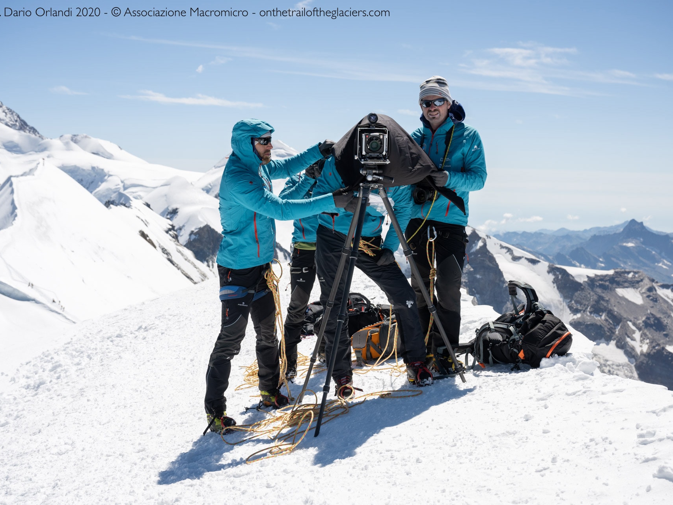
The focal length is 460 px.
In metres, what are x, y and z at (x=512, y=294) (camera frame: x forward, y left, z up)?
(6.47, -2.50, -0.60)

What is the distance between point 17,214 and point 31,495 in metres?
24.4

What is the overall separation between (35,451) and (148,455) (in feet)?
5.00

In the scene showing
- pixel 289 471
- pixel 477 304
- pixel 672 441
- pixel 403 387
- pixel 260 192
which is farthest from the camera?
pixel 477 304

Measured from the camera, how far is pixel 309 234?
708 centimetres

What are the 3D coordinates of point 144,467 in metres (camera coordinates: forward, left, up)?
(4.70, 1.93, -2.16)

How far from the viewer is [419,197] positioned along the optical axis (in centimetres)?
573

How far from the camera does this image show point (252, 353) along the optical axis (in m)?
8.45

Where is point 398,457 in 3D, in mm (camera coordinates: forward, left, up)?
(3893, -527, -1741)

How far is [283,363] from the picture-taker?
19.7 ft

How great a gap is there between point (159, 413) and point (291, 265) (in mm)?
2726

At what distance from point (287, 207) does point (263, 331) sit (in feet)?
5.60

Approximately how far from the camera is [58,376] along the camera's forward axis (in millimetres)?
7831

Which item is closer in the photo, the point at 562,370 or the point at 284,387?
the point at 562,370

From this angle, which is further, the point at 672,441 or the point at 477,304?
the point at 477,304

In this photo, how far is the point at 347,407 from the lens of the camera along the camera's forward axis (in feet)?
17.5

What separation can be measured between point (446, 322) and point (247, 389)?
314 centimetres

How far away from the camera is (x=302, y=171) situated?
21.6 feet

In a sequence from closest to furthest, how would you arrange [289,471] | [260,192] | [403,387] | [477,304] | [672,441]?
[672,441]
[289,471]
[260,192]
[403,387]
[477,304]

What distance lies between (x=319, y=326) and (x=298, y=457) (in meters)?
3.84

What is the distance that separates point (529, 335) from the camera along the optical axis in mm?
5651

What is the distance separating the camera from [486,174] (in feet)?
18.2

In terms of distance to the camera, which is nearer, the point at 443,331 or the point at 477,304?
the point at 443,331
